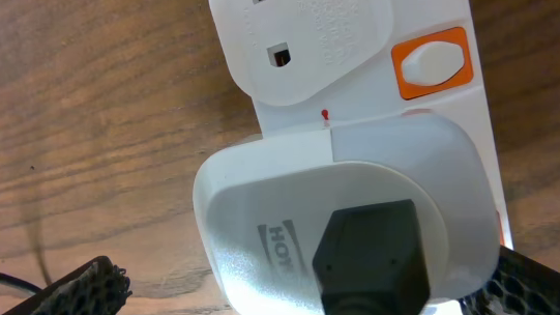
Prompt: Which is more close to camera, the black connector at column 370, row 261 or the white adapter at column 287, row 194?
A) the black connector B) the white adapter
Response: A) the black connector

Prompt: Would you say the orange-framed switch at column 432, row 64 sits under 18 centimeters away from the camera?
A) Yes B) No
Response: A) Yes

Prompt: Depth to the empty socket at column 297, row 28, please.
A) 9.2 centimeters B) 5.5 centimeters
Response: A) 9.2 centimeters

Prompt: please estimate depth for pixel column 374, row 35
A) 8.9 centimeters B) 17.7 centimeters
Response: A) 8.9 centimeters

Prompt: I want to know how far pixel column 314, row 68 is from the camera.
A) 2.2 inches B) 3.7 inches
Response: B) 3.7 inches

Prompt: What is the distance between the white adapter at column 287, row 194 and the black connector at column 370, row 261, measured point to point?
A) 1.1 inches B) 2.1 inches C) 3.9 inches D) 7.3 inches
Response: A) 1.1 inches

